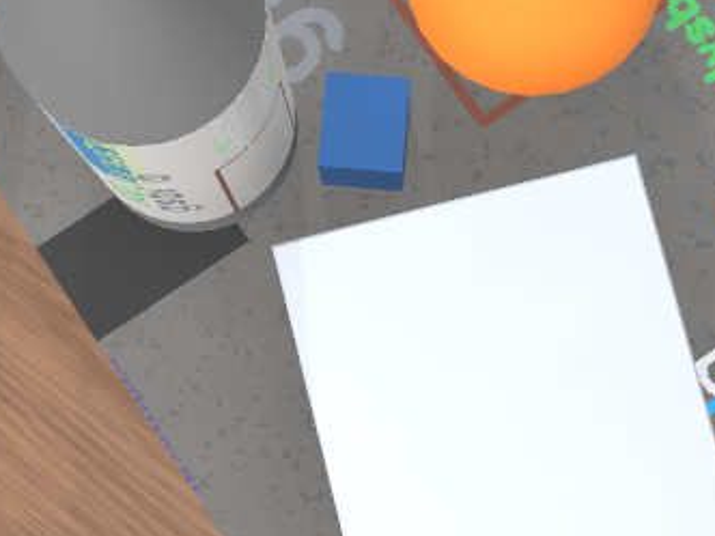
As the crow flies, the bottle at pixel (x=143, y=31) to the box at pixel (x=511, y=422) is 15.4 centimeters.
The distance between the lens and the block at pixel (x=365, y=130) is 50.8 centimeters.
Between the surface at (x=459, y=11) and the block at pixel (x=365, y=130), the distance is 4.7 centimeters.
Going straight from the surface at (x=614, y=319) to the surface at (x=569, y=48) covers 7.4 centimeters.
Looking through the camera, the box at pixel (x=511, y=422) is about 46.8 centimeters away.
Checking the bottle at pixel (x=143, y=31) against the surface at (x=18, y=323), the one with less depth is the bottle at pixel (x=143, y=31).
